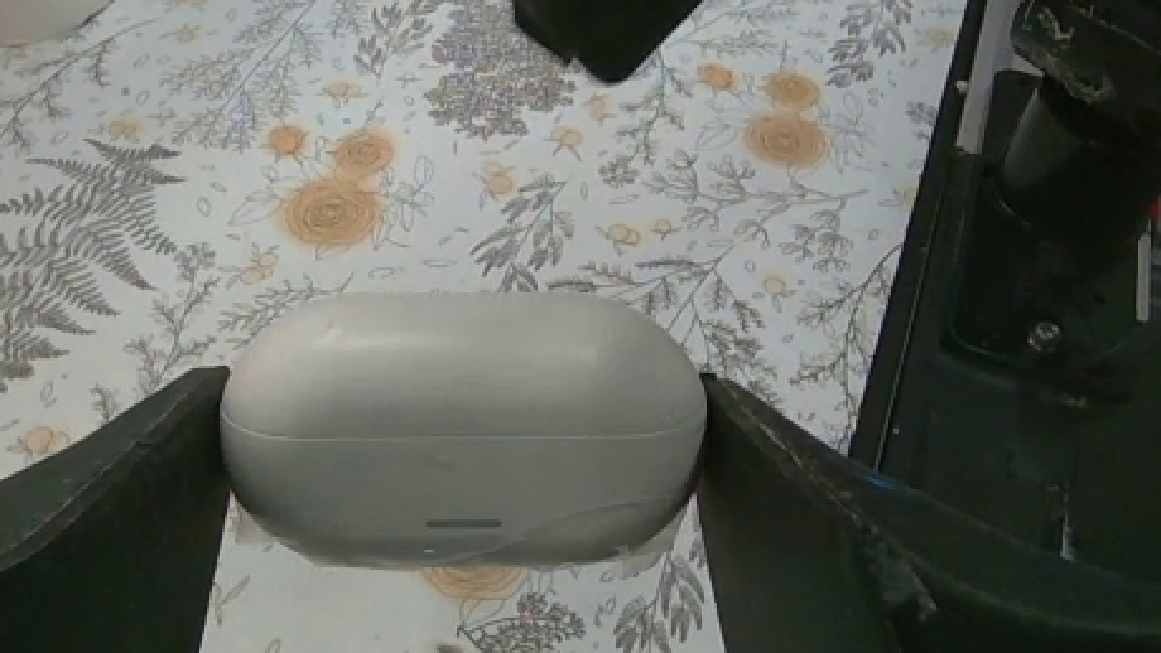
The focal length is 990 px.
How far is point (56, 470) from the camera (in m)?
0.104
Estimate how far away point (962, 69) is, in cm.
51.7
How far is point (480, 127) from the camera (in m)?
0.482
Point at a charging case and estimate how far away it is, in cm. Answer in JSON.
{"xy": [402, 432], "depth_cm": 12.6}
